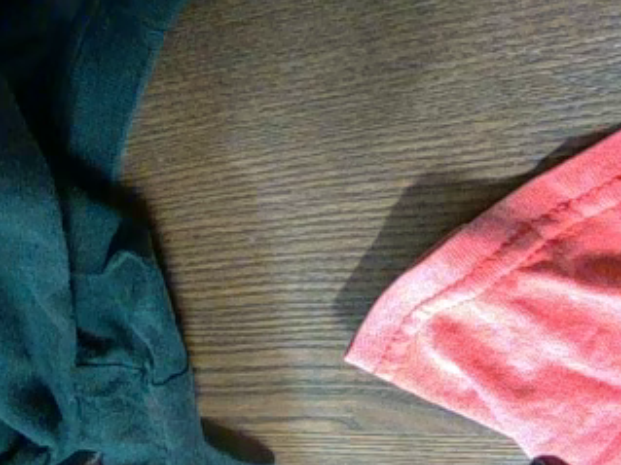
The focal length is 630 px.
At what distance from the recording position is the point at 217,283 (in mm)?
190

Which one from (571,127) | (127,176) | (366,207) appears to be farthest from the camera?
(127,176)

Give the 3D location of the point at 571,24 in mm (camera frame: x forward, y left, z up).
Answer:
(139, -57, 46)

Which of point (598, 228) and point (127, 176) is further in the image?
point (127, 176)

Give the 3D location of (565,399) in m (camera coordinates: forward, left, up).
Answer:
(0.153, -0.063, -0.041)

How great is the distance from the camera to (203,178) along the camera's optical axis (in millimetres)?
181

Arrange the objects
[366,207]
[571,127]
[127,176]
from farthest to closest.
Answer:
1. [127,176]
2. [366,207]
3. [571,127]

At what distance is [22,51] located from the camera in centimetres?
17.7

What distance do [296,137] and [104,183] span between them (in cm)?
6.2

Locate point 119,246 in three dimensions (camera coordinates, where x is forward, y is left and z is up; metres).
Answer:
(0.180, 0.054, -0.004)

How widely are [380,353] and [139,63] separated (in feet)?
0.334

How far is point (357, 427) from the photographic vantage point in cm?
18.9

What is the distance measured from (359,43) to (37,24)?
8.9 centimetres

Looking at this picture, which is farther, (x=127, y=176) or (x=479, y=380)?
(x=127, y=176)

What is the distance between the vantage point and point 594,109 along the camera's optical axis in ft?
0.467

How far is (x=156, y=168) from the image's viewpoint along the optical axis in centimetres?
18.5

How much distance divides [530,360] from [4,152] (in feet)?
0.446

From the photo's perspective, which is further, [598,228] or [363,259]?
[363,259]

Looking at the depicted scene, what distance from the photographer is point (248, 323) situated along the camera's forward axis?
191 mm

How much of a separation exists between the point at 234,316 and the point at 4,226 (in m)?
0.069

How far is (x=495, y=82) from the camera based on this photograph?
148 mm

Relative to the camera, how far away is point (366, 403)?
7.28 inches

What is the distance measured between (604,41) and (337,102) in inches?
2.46
